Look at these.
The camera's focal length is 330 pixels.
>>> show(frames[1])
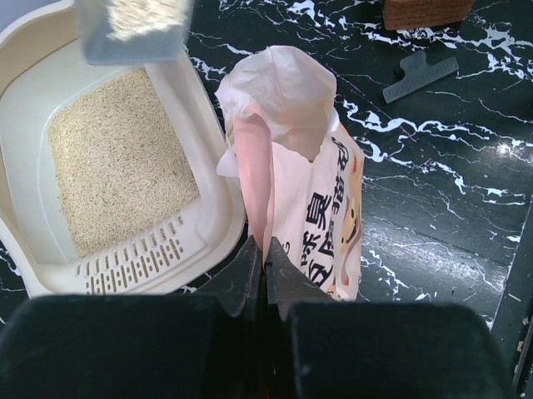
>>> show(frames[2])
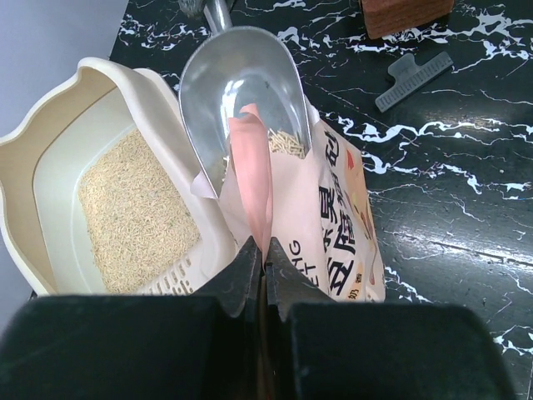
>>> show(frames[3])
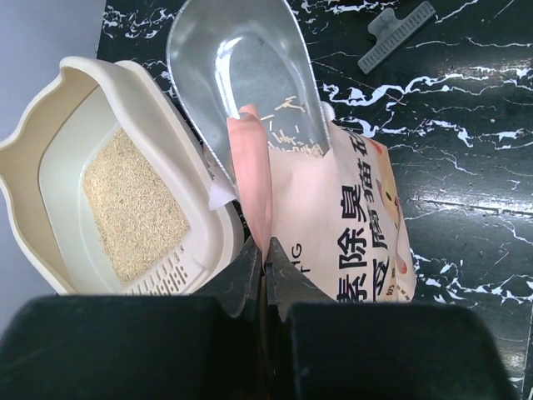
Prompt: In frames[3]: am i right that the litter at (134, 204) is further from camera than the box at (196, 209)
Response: Yes

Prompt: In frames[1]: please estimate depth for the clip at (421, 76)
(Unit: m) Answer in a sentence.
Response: The z-distance from the camera to the clip at (421, 76) is 0.405 meters.

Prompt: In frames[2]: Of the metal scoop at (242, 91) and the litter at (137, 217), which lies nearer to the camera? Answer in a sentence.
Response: Checking the metal scoop at (242, 91) against the litter at (137, 217), the one with less depth is the metal scoop.

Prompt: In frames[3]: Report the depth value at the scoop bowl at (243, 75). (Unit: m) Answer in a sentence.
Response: Measured from the camera, the scoop bowl at (243, 75) is 0.193 meters away.

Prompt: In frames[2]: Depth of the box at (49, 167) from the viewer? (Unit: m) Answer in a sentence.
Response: The depth of the box at (49, 167) is 0.503 meters.

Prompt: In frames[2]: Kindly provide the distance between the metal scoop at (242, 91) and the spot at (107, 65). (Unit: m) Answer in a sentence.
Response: A straight line from the metal scoop at (242, 91) to the spot at (107, 65) would be 0.247 meters long.

